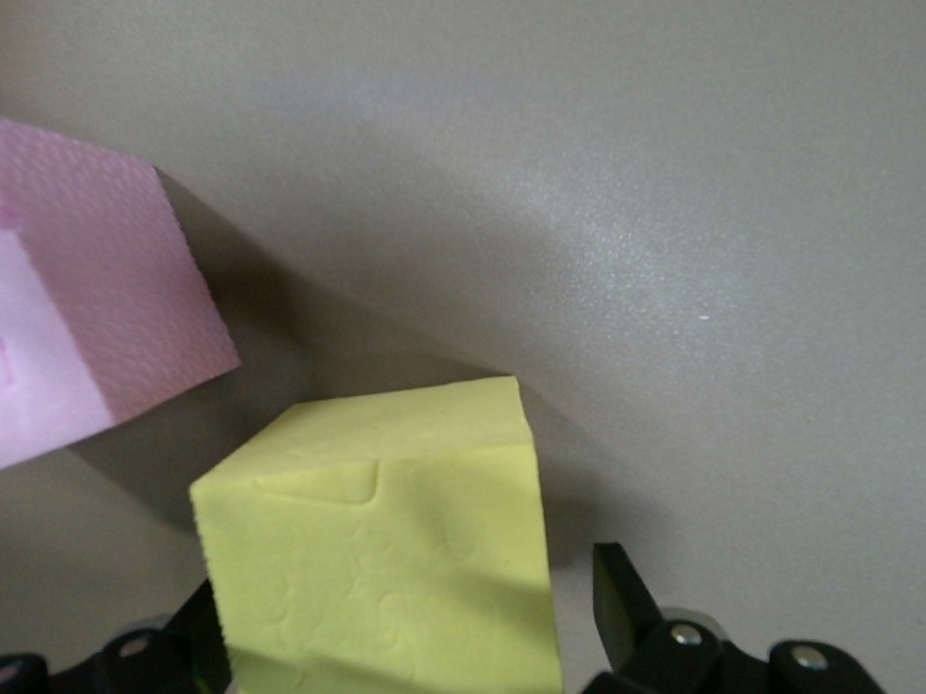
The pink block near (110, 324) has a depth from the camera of 10.9 cm.
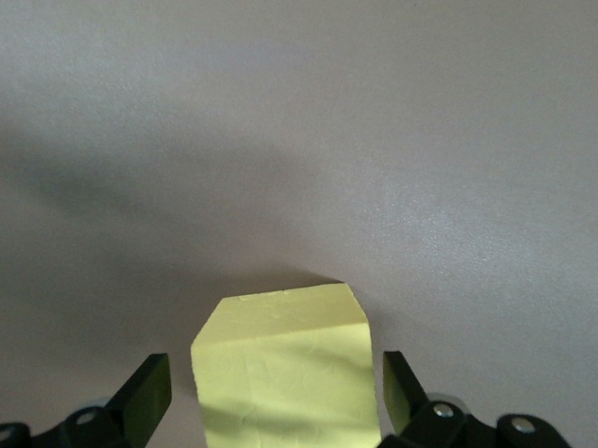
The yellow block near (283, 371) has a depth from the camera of 12.4 cm.
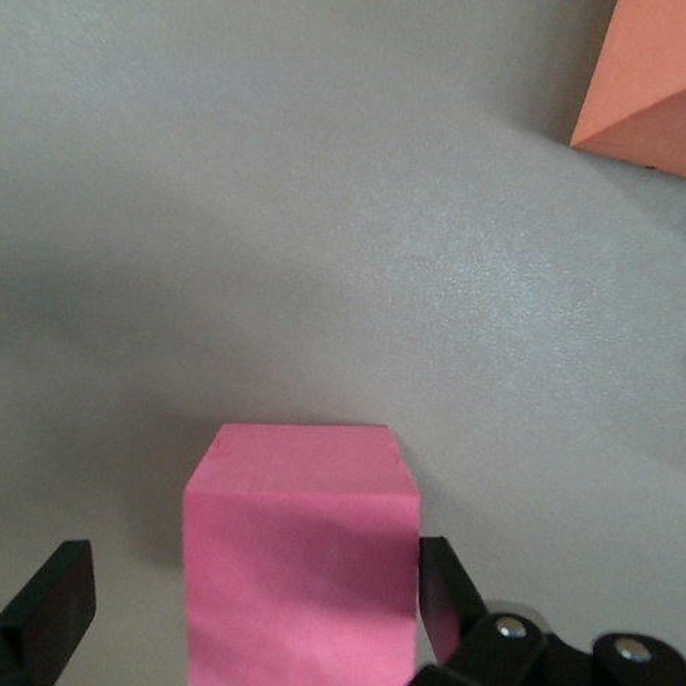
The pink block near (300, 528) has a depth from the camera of 13.1 cm.
